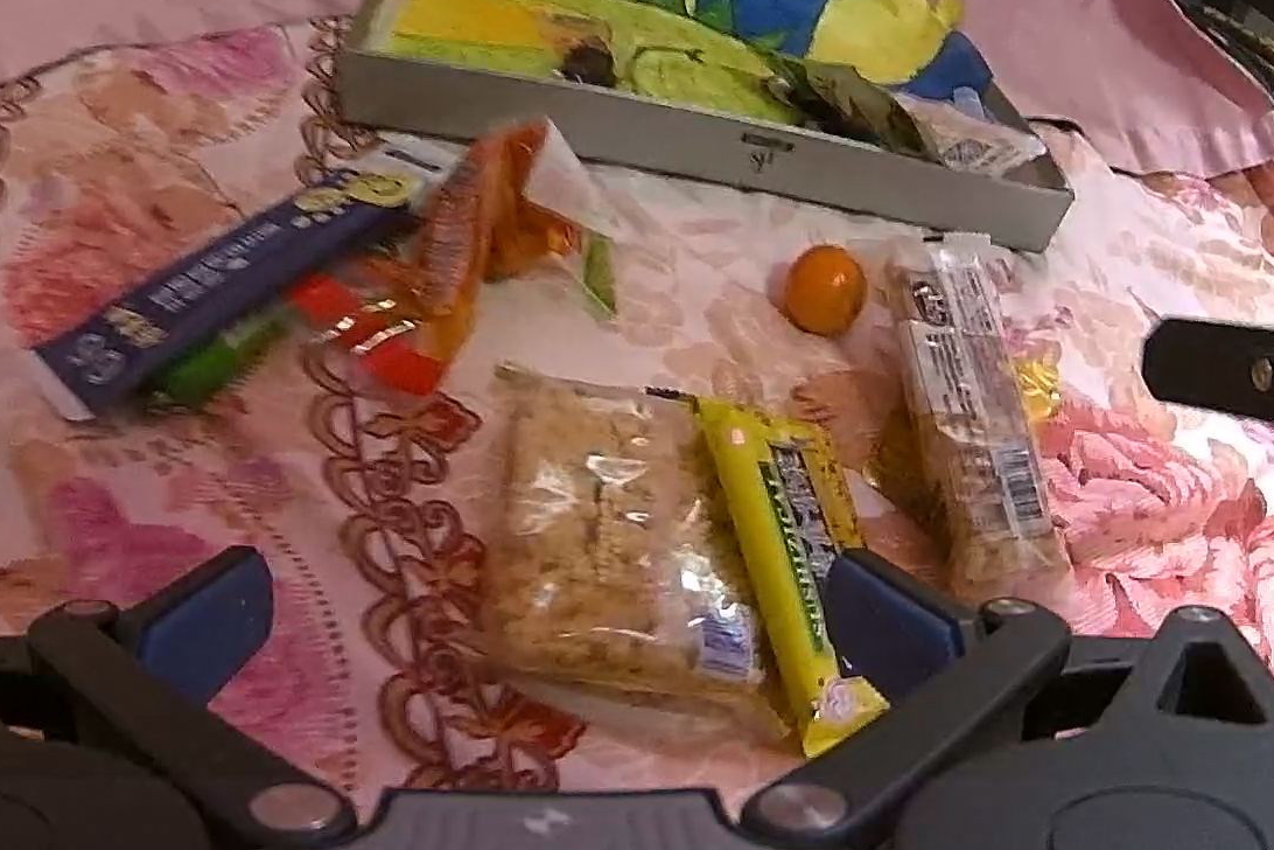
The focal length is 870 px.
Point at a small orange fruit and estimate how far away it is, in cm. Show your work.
Location: (825, 291)
Endpoints: (805, 329), (845, 249)
Span in the image = sqrt((845 - 805)^2 + (329 - 249)^2) = 89 px
True span ≈ 3.5 cm
Distance = focal length * true span / span in the image = 870 * 3.5 / 89 = 34.2 cm
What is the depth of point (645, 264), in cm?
33.2
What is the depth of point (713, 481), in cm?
24.7
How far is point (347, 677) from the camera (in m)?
0.197
